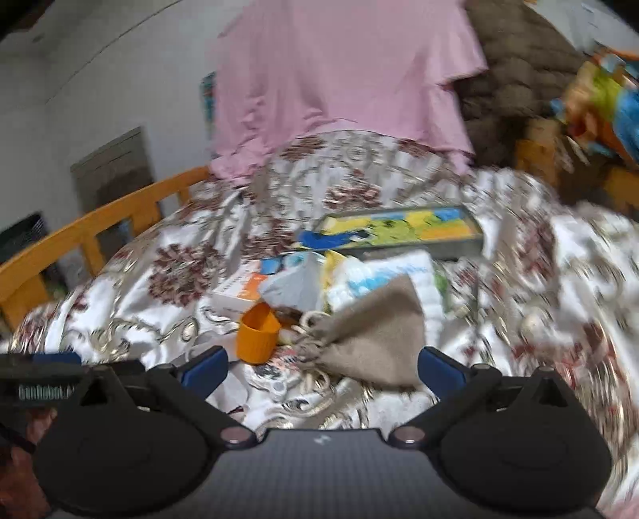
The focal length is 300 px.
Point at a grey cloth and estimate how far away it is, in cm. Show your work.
Position in the image: (374, 341)
Edge pixels: (309, 330), (424, 330)
Apparent size = 424 − 309 = 115 px
Real size ≈ 11.7 cm
Depth = focal length × real size ÷ apparent size = 300 × 11.7 ÷ 115 = 30.5 cm
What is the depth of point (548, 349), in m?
0.262
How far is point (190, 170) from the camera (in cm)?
96.7
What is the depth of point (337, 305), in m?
0.343
